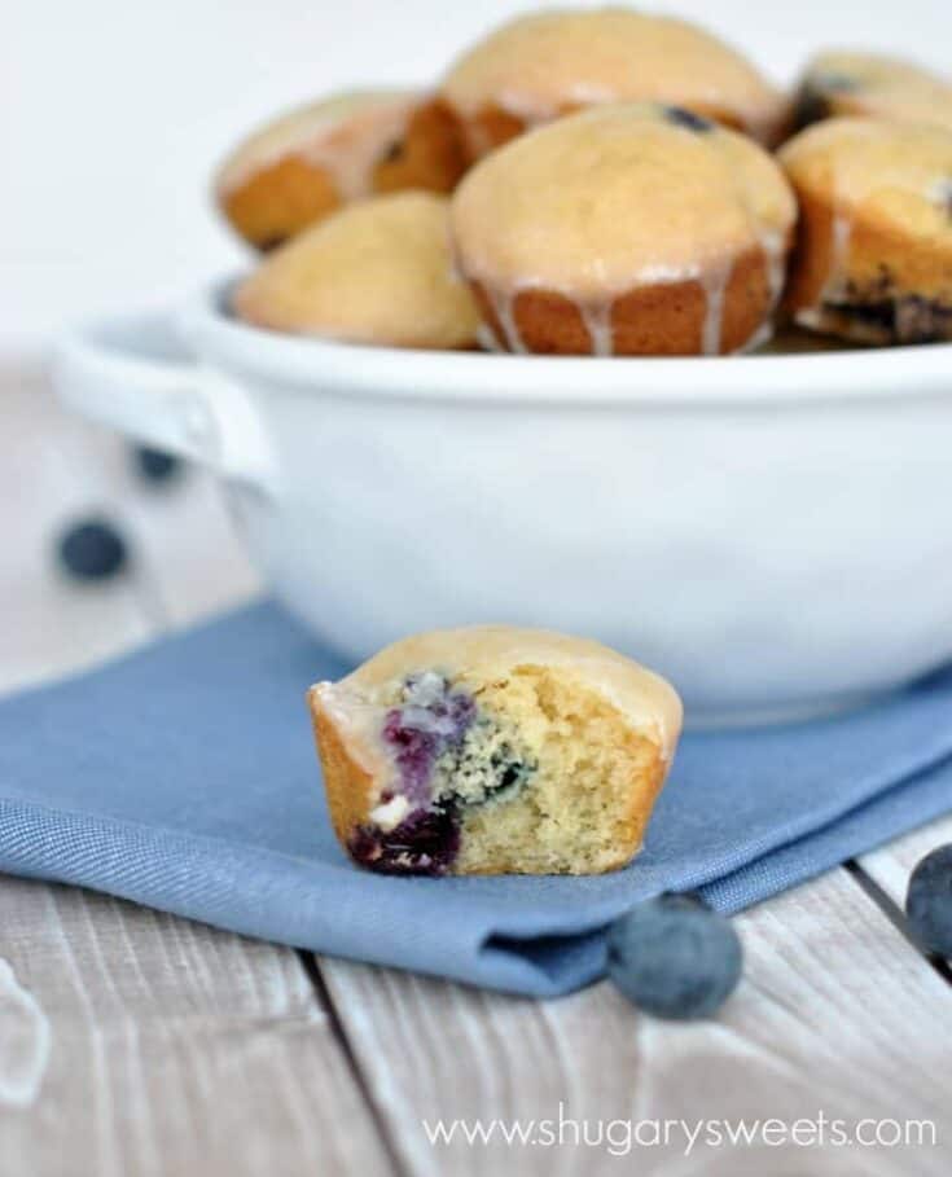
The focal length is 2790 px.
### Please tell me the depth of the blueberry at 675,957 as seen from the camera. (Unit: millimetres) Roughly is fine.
302 mm

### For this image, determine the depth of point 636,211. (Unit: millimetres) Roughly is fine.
356 mm

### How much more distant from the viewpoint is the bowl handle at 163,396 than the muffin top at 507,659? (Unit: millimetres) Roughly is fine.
73 mm

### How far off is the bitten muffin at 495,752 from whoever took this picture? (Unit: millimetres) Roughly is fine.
331 mm

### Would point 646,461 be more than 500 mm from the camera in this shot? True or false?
false

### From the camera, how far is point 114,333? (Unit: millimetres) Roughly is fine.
456 mm

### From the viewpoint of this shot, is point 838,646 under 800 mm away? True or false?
true

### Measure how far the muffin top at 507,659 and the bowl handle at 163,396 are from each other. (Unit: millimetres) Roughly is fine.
95 mm

